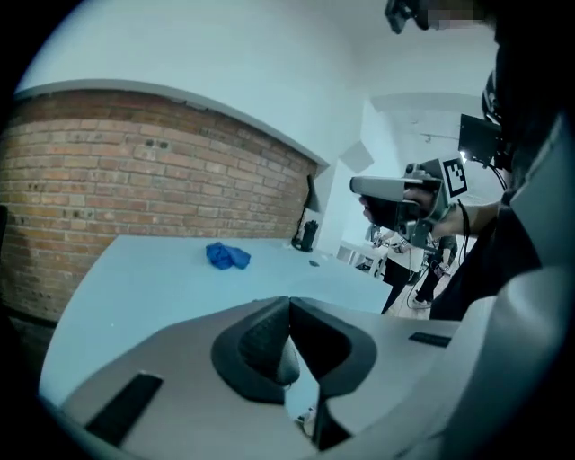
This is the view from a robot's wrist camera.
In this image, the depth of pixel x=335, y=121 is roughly 0.901 metres.
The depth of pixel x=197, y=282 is 0.362 metres.
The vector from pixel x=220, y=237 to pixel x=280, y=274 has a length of 0.445 metres.
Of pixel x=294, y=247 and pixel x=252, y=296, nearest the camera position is pixel x=252, y=296.
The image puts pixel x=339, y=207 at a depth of 1.159 metres.
